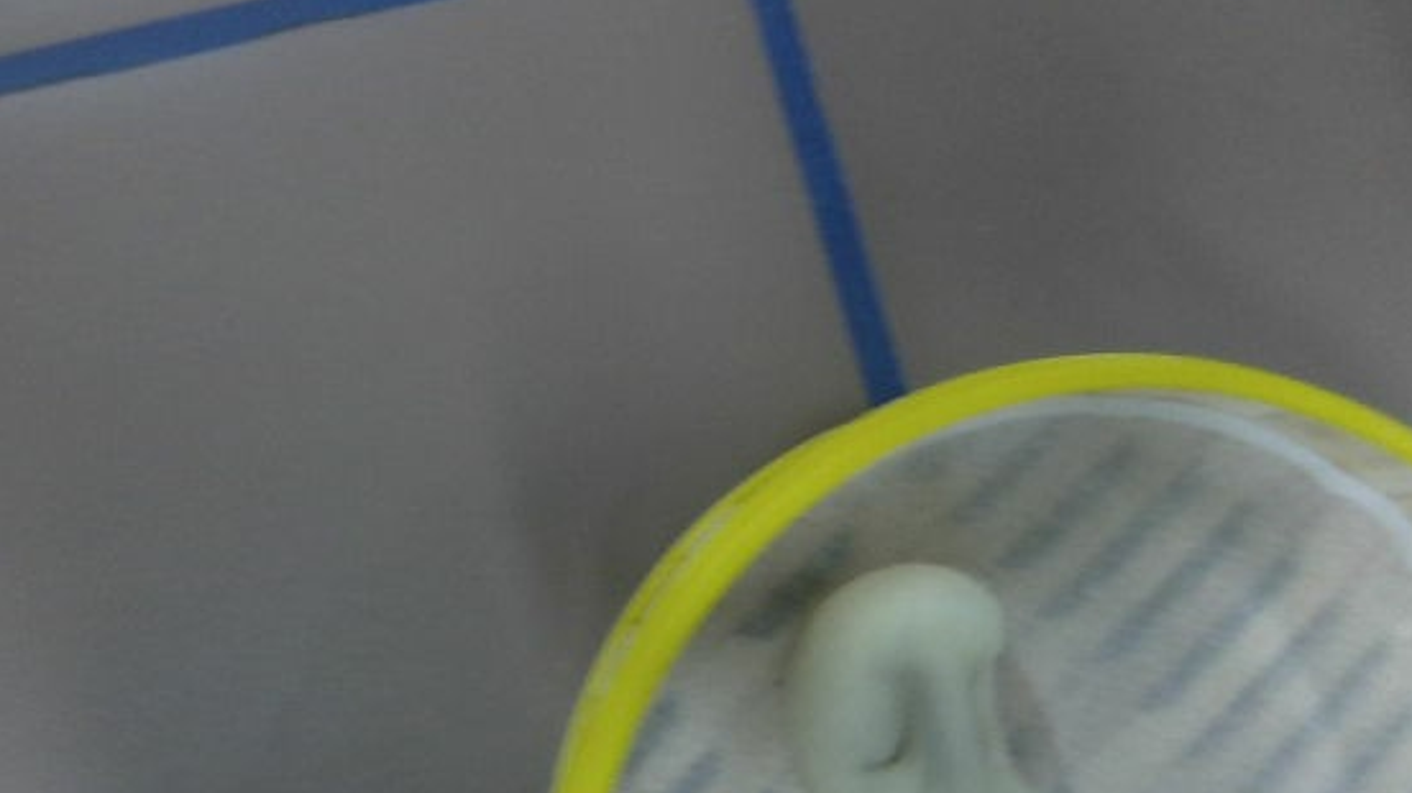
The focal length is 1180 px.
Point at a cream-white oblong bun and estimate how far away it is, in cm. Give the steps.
Location: (914, 789)
Edge pixels: (802, 779), (1003, 737)
Size in pixels = √((1003 − 802)² + (779 − 737)²) = 205 px
Physical size ≈ 4.3 cm
Distance = focal length × physical size ÷ size in pixels = 1180 × 4.3 ÷ 205 = 24.8 cm
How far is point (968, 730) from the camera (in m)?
0.246
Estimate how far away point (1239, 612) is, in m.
0.264
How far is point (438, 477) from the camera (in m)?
0.268
